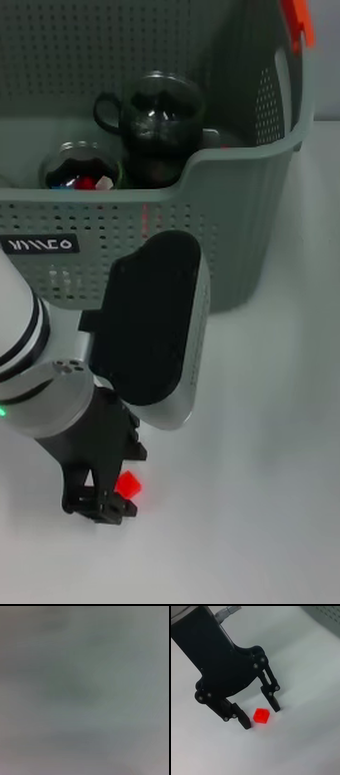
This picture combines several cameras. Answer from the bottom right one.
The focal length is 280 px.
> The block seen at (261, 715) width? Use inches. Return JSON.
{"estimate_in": 0.7}
